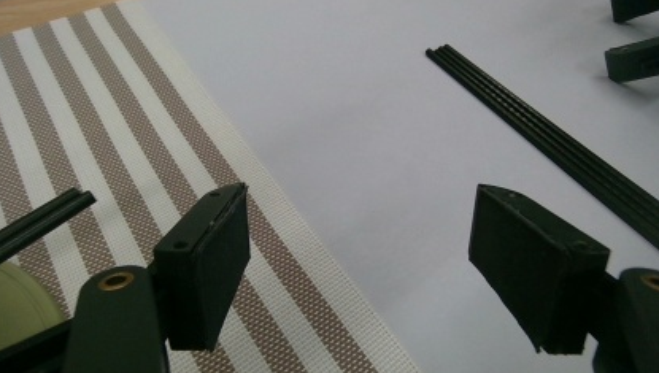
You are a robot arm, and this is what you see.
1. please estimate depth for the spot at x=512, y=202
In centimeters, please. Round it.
About 9cm.
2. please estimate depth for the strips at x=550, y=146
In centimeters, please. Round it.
About 20cm.
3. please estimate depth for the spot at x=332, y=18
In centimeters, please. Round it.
About 26cm.
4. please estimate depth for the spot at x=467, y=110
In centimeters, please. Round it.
About 22cm.
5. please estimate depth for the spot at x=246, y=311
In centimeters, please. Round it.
About 15cm.
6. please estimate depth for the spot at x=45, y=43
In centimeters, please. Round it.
About 23cm.
